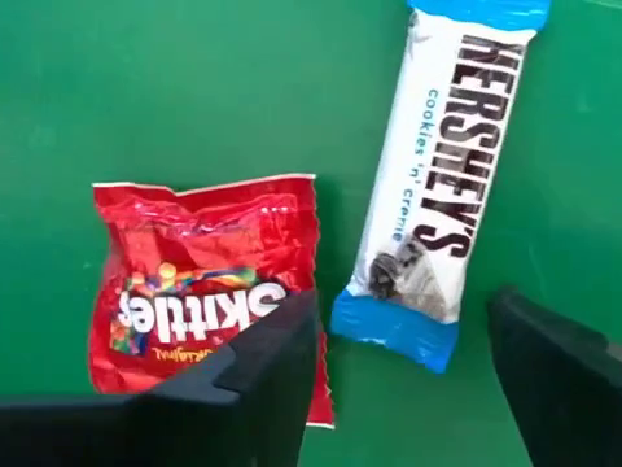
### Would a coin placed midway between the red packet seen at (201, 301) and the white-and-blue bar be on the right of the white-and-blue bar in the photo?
No.

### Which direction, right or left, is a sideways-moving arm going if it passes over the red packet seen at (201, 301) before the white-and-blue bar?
Right.

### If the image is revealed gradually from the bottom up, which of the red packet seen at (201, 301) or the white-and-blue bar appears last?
The white-and-blue bar.

